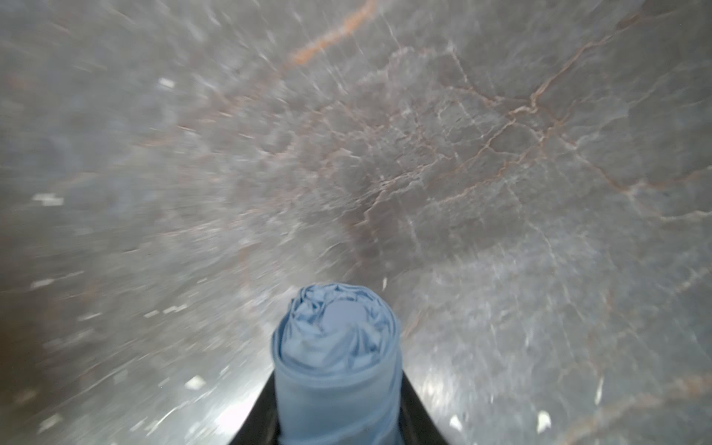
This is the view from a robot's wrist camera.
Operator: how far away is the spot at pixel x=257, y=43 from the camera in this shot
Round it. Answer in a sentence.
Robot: It's 6 inches away.
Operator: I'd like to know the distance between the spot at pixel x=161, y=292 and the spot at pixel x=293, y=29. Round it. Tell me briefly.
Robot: Looks like 7 inches.
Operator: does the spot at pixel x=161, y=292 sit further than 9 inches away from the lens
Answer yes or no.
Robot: no
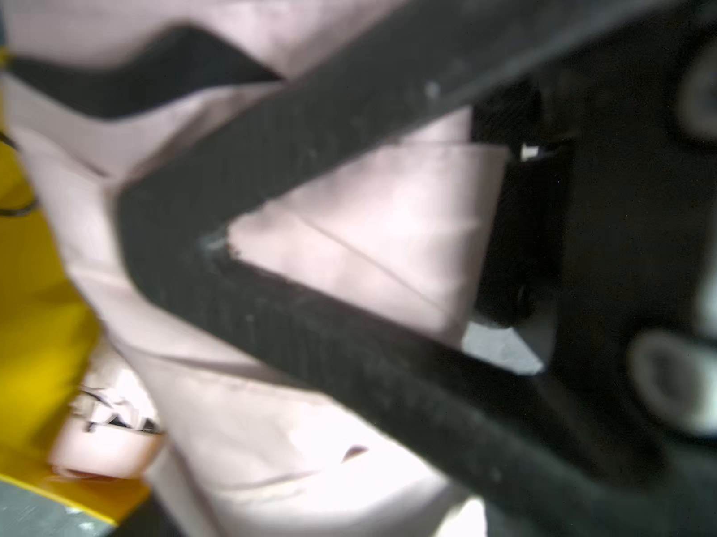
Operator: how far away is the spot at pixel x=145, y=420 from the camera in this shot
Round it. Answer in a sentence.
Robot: It's 7 inches away.
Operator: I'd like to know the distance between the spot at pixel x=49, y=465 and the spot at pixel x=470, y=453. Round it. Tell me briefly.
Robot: Looks like 10 inches.
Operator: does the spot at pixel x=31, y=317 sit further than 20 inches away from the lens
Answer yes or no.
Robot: no
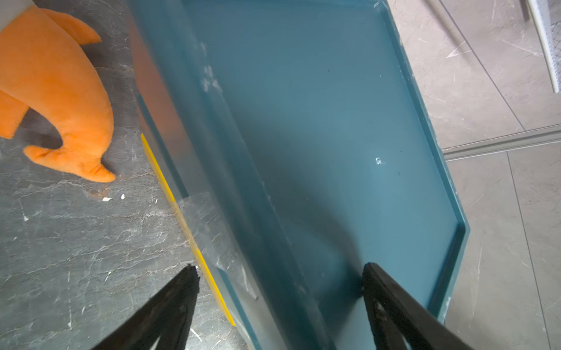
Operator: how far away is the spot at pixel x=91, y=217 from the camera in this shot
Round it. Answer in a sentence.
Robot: It's 8 inches away.
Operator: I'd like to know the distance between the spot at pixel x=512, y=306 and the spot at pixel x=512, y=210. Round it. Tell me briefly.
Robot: Looks like 10 inches.
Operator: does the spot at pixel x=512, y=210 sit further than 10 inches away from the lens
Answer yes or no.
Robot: yes
